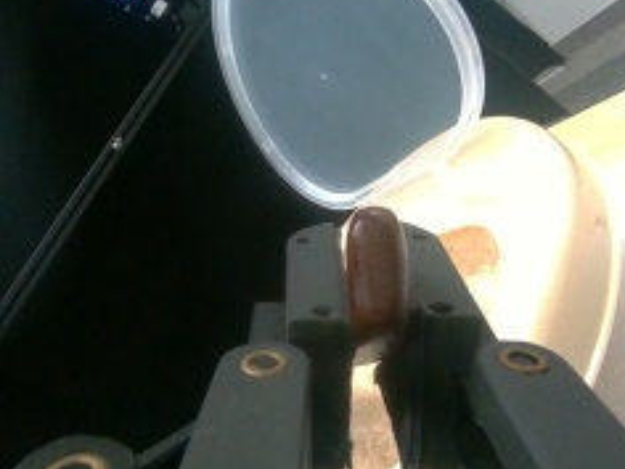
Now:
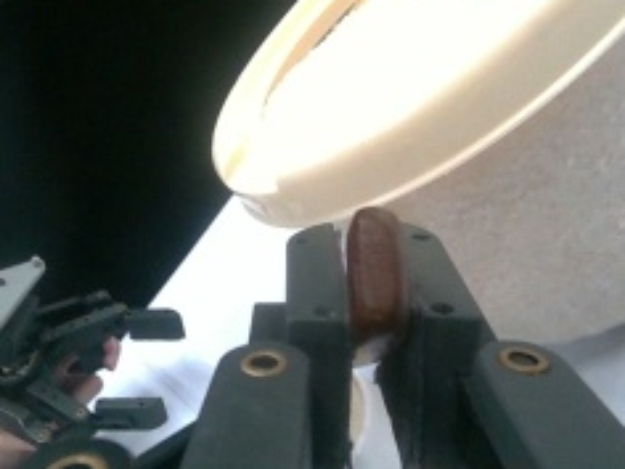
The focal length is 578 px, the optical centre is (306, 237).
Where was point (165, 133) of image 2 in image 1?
[222, 329]
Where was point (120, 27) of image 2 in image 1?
[163, 244]
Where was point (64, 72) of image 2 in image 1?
[121, 298]
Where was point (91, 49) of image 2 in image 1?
[141, 270]
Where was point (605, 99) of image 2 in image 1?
hidden
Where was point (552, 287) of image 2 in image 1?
out of view
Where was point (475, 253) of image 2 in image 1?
out of view
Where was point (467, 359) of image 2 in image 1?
on the gripper
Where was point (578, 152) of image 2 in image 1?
out of view
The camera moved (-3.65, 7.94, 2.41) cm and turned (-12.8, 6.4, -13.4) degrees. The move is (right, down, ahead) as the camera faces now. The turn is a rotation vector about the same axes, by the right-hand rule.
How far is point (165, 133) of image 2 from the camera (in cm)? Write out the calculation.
Match in image 1: (222, 329)
Lens distortion: small
Without the rotation = (222, 329) rotated by (12.8, -6.4, 13.4) degrees = (151, 171)
Parallax in y = 171 - 133 = 38 px
Pixels from centre = 171 - 237 = -66 px
Depth = (focal length · move down - pixels from centre · move ahead) / parallax = (578 · 7.94 - (-66) · 2.41) / 38 = (4589.32 - (-159.06)) / 38 = 4748.38 / 38 = 125.0 cm
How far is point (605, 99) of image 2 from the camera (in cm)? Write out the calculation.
Match in image 1: hidden, so can't triangulate
Depth by eye ≈ 16.0 cm
